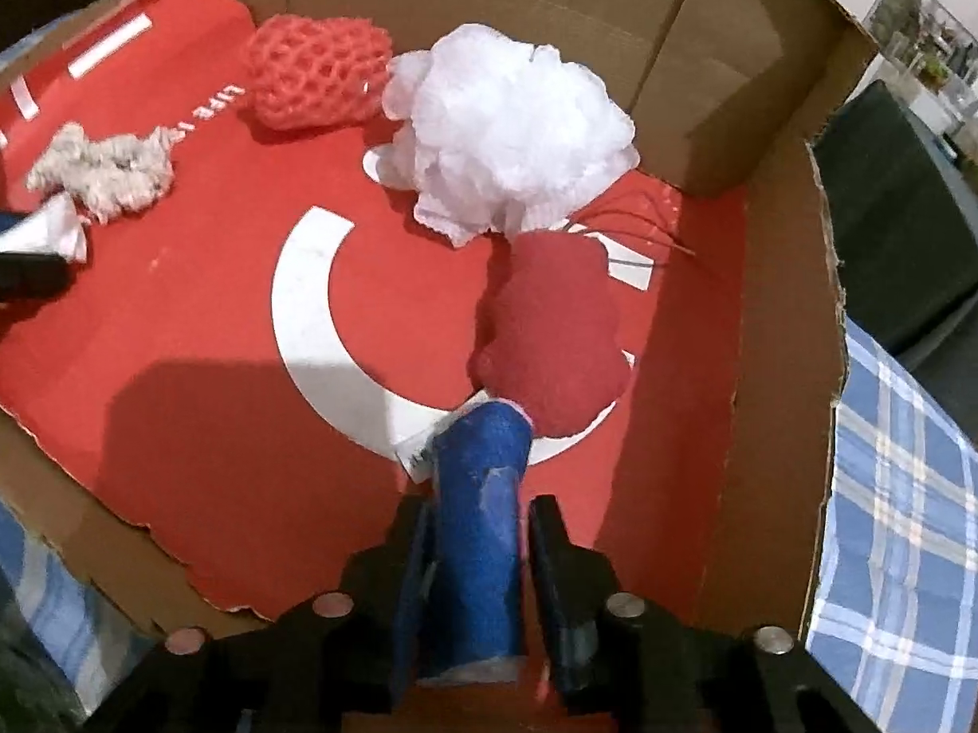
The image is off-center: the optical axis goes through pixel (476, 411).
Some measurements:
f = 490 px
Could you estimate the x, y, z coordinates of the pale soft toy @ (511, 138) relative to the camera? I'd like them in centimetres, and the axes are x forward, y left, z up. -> 14.8, -1.2, 8.2
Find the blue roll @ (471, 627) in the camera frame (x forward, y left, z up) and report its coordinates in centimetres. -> 9.3, 0.1, -5.0
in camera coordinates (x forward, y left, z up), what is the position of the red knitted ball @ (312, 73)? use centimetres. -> 16.4, 6.6, 12.8
